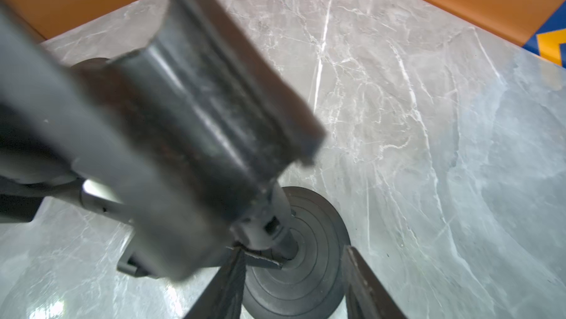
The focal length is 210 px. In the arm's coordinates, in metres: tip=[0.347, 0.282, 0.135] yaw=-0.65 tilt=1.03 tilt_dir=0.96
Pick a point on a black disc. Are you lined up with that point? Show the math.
Black disc: pixel (291, 297)
Spot straight below the gripper: (304, 269)
Gap right in the image ≈ -0.011 m
Gap up in the image ≈ -0.018 m
Image right, in the arm's axes = (cos(yaw), sin(yaw)) = (cos(-0.65), sin(-0.65)) = (0.796, -0.605)
Image up, in the arm's axes = (-sin(yaw), cos(yaw)) = (0.605, 0.796)
Move = gap right * image right + gap up * image up = -0.011 * (0.796, -0.605) + (-0.018) * (0.605, 0.796) = (-0.020, -0.008) m
Target = tip + move = (0.347, 0.282) + (-0.020, -0.008) = (0.327, 0.274) m
Length of the move = sqrt((-0.020)^2 + (-0.008)^2) = 0.022 m
Lined up (within 0.02 m)? 0.022 >= 0.02, so no
